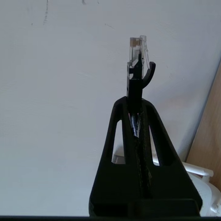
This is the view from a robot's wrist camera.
Input: Need to know if pixel [208, 66] is further from the camera than pixel [85, 129]. (yes/no)
Output: yes
Input: camera to pixel [70, 103] distance pls
Measure in millimeters.
Output: 356 millimeters
Input: What distance is pixel [115, 14] from the camera at? Measure in millimeters.
Output: 348 millimeters
Input: Distance of pixel [50, 58] from camera < 500 millimeters? (yes/no)
Output: yes
Input: Tell me how far into the scene pixel [18, 71] sits, measured from the camera. Measure in millimeters.
Output: 317 millimeters
Input: How far from pixel [70, 103] is pixel [208, 66]? Measure in millimeters.
Output: 325 millimeters
